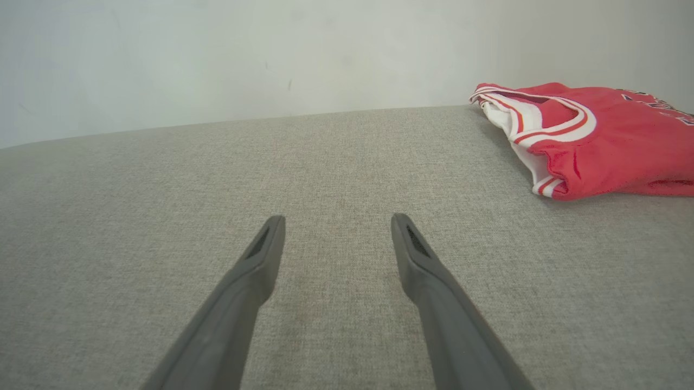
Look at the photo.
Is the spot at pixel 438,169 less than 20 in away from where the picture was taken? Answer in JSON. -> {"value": true}
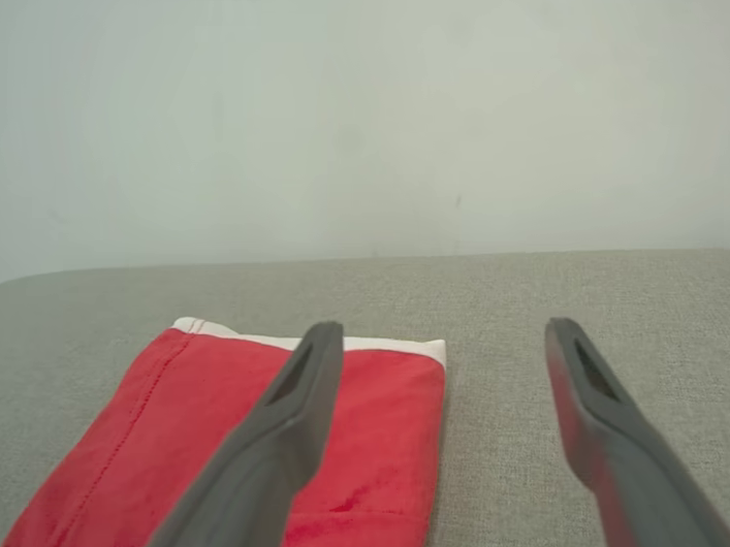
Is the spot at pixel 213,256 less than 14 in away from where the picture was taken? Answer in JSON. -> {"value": false}
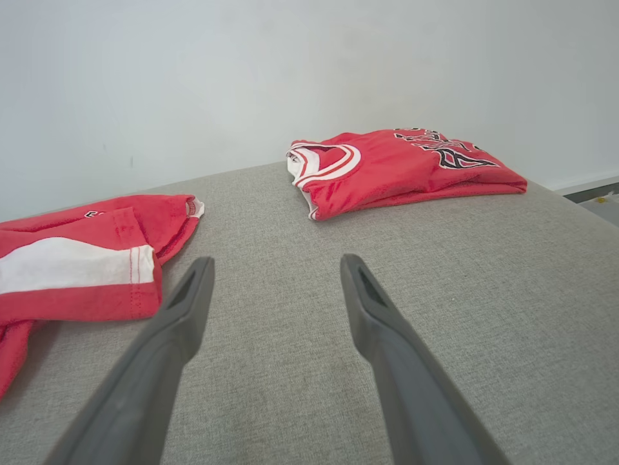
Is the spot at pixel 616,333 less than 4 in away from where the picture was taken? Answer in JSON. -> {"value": false}
